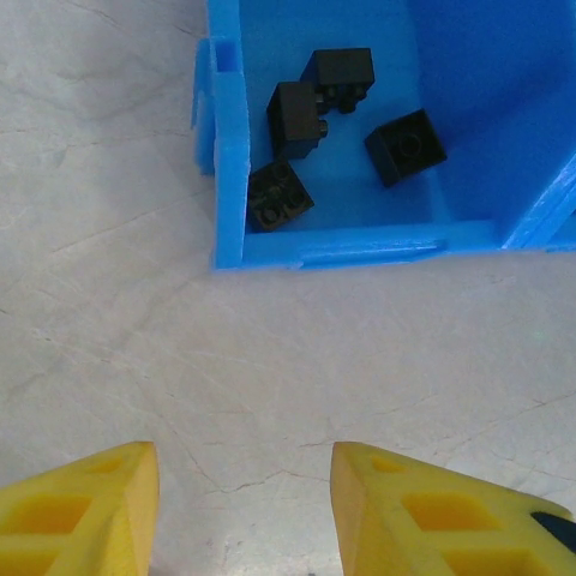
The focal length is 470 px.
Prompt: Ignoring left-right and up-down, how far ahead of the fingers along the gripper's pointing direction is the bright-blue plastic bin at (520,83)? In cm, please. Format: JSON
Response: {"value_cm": 15.3}

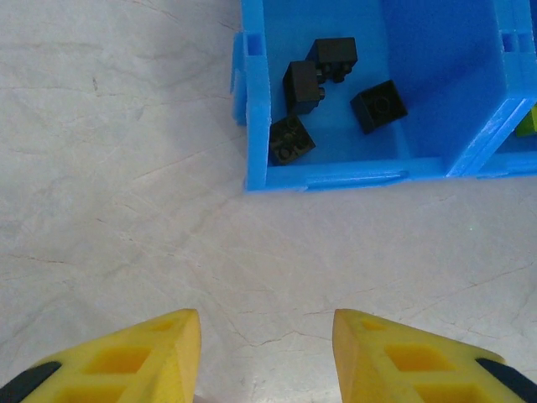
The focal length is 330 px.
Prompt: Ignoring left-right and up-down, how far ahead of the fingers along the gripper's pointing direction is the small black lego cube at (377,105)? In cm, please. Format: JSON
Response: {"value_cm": 20.6}

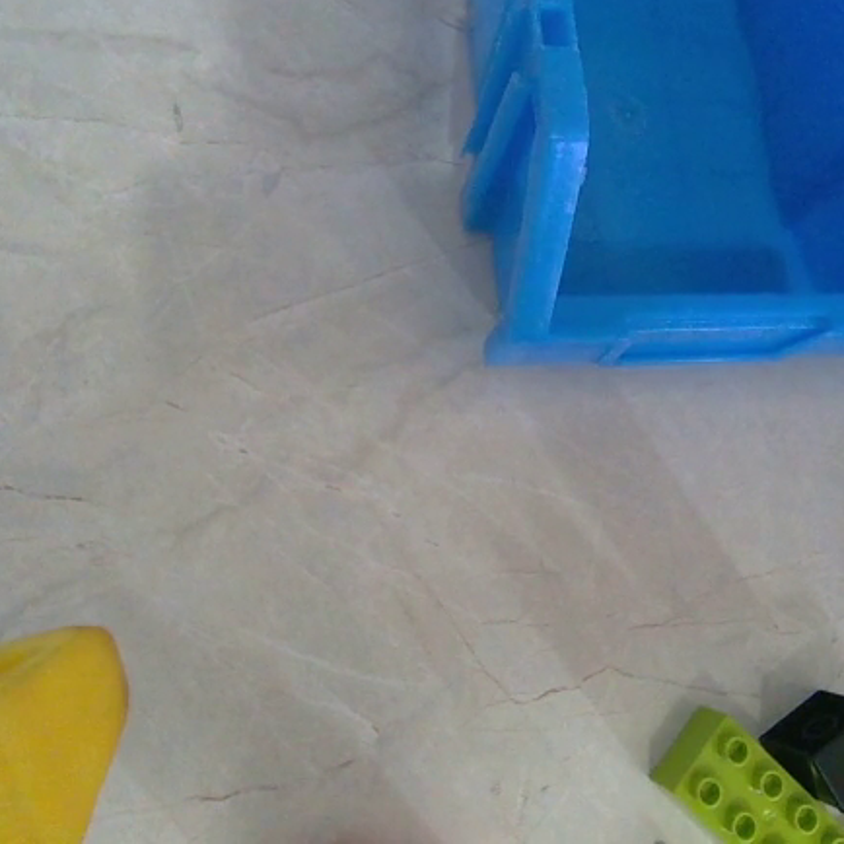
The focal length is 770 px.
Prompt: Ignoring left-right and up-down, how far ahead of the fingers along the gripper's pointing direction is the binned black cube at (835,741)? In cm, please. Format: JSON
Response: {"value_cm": 10.2}

